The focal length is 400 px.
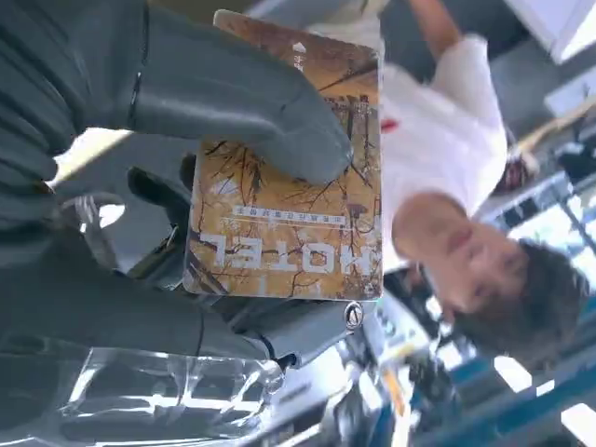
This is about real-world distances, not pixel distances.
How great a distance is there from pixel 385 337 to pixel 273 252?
1.894 m

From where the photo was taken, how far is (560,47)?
400mm

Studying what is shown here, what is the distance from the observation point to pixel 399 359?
1.853m

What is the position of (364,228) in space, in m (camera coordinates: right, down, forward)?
(0.020, 0.002, 0.120)

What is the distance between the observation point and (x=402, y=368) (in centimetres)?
188.3

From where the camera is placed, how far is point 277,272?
112 millimetres

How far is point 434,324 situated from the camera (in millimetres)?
1892

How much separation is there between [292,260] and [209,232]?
24mm

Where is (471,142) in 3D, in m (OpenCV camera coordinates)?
(0.298, -0.139, 0.668)

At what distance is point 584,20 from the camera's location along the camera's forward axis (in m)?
0.357

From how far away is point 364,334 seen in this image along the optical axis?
6.455 ft

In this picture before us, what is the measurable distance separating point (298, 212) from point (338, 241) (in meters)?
0.014

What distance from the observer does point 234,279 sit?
0.356 feet

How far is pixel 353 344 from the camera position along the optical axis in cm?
200.4

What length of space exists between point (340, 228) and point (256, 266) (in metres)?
0.027

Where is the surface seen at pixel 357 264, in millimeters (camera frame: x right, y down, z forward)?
(18, 12, 118)
